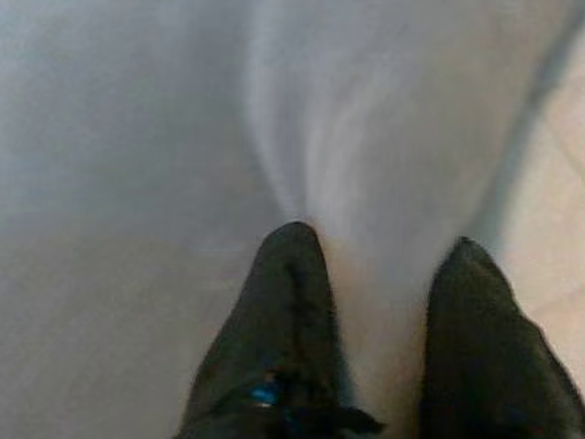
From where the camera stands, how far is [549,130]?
0.712 feet

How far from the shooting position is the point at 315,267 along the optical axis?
0.248 ft

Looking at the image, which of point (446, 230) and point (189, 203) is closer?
point (446, 230)

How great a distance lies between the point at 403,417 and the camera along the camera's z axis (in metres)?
0.072

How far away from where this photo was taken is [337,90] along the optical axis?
0.090 metres

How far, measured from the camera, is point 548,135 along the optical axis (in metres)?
0.216

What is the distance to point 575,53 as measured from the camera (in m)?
0.237

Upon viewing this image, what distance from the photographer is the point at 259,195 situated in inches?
4.02

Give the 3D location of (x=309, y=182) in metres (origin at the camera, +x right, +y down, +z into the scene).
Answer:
(0.003, -0.006, 0.091)

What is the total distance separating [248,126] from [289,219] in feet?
0.065

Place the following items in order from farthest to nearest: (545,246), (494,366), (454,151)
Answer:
1. (545,246)
2. (454,151)
3. (494,366)

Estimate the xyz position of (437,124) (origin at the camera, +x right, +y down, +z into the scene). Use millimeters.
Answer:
(24, -16, 85)

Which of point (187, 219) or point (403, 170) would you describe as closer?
point (403, 170)

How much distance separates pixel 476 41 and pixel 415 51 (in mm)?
15

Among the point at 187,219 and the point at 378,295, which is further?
the point at 187,219

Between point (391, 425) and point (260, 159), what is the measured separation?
0.174 feet

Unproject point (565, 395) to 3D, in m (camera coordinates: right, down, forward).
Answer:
(0.033, 0.022, 0.063)

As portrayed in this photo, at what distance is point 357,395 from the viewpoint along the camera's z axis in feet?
0.236

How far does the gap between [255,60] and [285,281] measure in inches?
1.87

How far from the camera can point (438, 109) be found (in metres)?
0.085

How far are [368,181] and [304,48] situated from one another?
30 millimetres

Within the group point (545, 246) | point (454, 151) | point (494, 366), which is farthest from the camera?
point (545, 246)

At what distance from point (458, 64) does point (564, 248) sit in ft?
0.415
